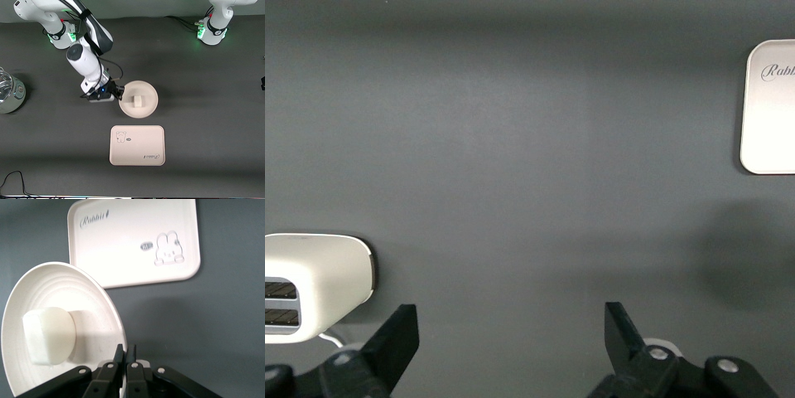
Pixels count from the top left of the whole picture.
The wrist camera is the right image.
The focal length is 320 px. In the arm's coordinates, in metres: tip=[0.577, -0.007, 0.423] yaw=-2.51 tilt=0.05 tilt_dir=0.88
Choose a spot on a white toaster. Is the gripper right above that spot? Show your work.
White toaster: at (315, 286)
Going straight down, the gripper lands at: (540, 212)
Error right in the picture ≈ -0.320 m
Error up in the picture ≈ -0.083 m
Picture right, in the arm's axes = (cos(yaw), sin(yaw)) = (cos(-2.51), sin(-2.51)) = (-0.807, -0.590)
Picture up, in the arm's axes = (-sin(yaw), cos(yaw)) = (0.590, -0.807)
Move = error right × picture right + error up × picture up = -0.320 × (-0.807, -0.590) + (-0.083) × (0.590, -0.807) = (0.209, 0.256) m
Target = tip + move = (0.577, -0.007) + (0.209, 0.256) = (0.786, 0.249) m
Length of the move = √(0.209² + 0.256²) = 0.330 m
Lined up (within 0.02 m)? 0.330 ≥ 0.02, so no
